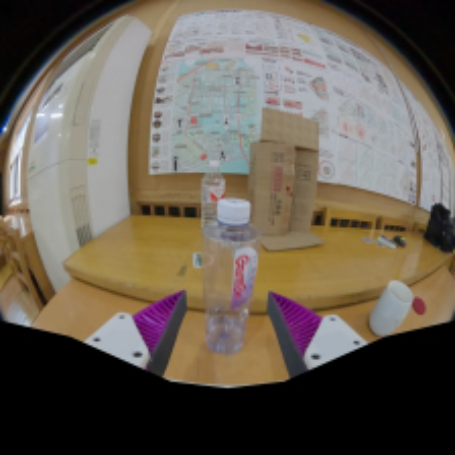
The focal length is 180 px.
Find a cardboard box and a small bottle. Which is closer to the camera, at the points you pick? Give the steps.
Cardboard box: pixel (285, 161), depth ≈ 48.0 cm
Small bottle: pixel (230, 246), depth ≈ 16.3 cm
Comparison: 16.3 < 48.0
Closer to the camera: small bottle
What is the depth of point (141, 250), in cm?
44.0
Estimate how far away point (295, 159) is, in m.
0.526
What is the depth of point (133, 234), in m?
0.535
